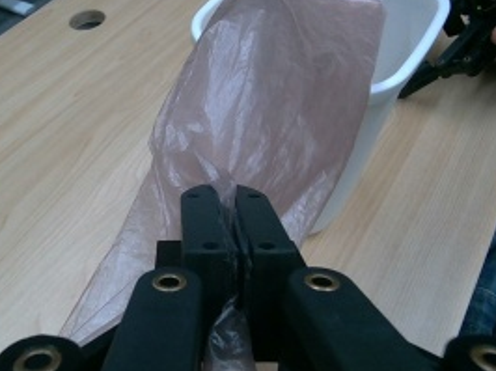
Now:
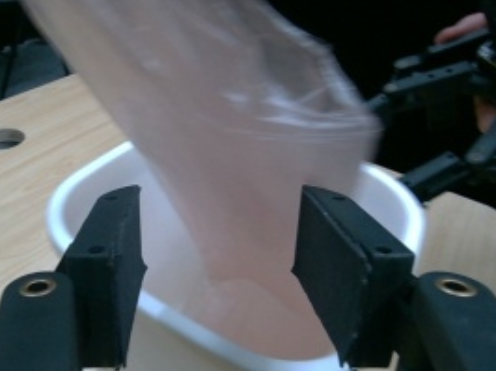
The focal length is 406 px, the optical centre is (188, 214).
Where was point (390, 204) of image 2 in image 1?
[428, 1]
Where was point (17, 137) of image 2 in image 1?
[98, 17]
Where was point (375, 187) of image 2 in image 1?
out of view
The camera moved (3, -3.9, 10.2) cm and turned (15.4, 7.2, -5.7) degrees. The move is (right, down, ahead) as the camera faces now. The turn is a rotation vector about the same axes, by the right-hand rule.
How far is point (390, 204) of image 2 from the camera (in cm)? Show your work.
Same point in image 1: (428, 1)
Lens distortion: small
Corrected for the turn = (428, 1) rotated by (-15.4, -7.2, 5.7) degrees = (359, 152)
Shift in y = 152 − 204 = -52 px
Pixels from centre = 152 − 214 = -62 px
Depth = (focal length × move down − pixels from centre × move ahead) / shift = (406 × (-3.9) − (-62) × 10.2) / (-52) = (-1583.4 − (-632.4)) / (-52) = -951 / (-52) = 18.3 cm
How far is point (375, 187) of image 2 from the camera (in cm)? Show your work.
Same point in image 1: out of view, so can't triangulate
Estimated depth ≈ 18.1 cm
